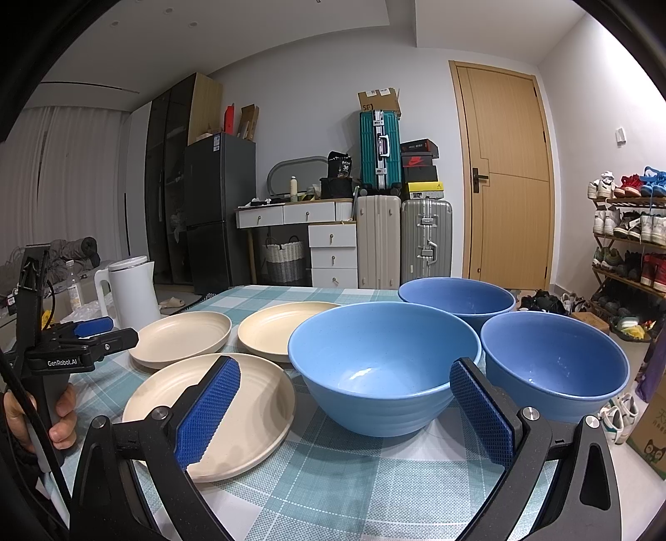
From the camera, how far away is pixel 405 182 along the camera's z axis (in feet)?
6.25

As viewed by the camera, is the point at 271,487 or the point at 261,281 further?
the point at 261,281

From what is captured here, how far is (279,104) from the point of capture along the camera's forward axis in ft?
7.31

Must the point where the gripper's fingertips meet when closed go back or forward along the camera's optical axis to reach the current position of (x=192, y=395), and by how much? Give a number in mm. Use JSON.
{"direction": "back", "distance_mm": 57}

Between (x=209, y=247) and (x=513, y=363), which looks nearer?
(x=513, y=363)

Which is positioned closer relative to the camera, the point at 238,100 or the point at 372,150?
the point at 372,150

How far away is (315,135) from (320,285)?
5.004 ft

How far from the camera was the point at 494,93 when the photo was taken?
5.666ft

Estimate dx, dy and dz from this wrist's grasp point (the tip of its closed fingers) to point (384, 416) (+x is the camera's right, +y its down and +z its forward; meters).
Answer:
(0.030, 0.065, 0.049)

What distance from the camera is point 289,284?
7.353ft

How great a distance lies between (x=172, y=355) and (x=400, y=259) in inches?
69.08

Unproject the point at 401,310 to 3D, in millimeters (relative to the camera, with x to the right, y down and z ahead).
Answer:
(72, 32, 318)

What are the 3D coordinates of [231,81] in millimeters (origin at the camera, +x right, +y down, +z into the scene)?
(-1455, -2611, 2231)

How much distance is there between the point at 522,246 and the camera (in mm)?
2119

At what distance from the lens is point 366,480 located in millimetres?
176

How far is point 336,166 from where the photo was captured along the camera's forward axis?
1.90 meters

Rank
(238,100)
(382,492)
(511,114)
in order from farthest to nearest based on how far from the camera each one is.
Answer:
(238,100), (511,114), (382,492)

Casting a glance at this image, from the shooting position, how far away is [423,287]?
0.44 m

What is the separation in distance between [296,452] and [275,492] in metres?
0.05

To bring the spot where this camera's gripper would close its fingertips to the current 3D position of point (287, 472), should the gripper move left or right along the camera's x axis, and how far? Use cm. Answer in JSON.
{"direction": "left", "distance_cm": 5.4}

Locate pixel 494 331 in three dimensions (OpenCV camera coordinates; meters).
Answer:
(0.186, 0.058, 0.275)

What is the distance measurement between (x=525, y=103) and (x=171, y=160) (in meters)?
3.95

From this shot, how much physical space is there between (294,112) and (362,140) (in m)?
1.06

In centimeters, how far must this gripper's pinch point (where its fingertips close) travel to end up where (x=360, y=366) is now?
19.9

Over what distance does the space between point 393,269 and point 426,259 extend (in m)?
0.27

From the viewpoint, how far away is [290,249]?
7.047ft

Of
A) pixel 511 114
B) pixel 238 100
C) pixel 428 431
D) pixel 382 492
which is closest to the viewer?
pixel 382 492
